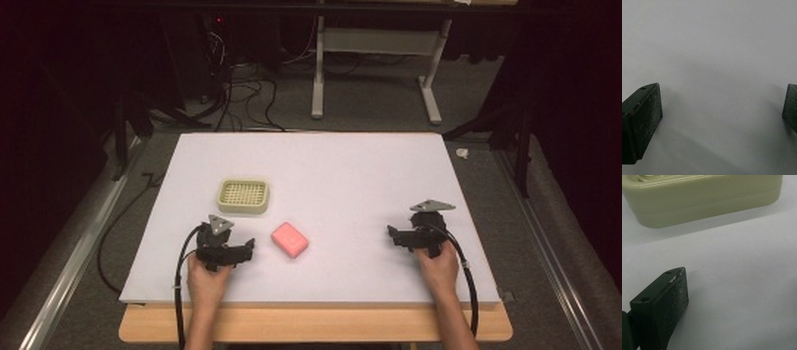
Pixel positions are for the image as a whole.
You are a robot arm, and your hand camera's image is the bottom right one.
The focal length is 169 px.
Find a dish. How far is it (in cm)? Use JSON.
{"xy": [699, 198], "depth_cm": 11.8}
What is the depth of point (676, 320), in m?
0.077
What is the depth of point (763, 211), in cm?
13.7
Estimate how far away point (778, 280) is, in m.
0.108
